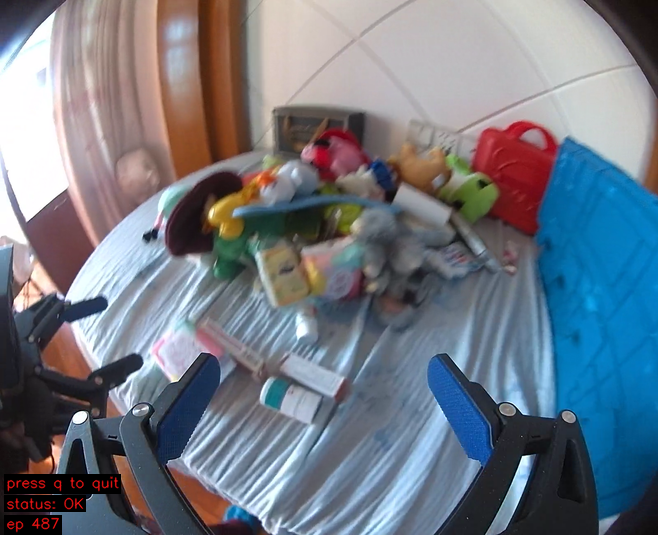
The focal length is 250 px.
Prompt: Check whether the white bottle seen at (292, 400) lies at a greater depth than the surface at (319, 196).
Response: no

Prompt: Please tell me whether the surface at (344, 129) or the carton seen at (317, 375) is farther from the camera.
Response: the surface at (344, 129)

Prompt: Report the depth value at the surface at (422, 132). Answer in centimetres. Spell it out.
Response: sixty-two centimetres

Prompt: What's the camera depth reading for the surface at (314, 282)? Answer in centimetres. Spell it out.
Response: thirty centimetres

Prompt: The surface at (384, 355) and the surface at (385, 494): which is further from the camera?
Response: the surface at (384, 355)

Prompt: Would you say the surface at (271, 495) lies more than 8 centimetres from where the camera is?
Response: yes

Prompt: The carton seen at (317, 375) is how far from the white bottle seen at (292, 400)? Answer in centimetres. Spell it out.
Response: four centimetres

